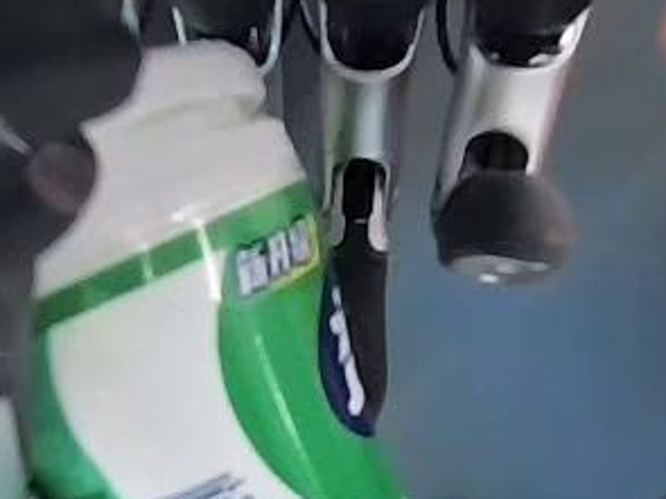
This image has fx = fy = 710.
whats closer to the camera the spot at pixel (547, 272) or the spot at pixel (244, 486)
the spot at pixel (244, 486)
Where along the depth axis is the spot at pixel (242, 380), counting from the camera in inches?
~3.4 in
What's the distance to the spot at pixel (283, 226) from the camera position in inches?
~3.5 in
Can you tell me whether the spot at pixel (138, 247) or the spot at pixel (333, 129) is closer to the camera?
the spot at pixel (138, 247)
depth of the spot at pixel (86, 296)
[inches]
~3.3 in
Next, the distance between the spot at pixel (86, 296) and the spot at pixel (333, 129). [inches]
~2.9 in
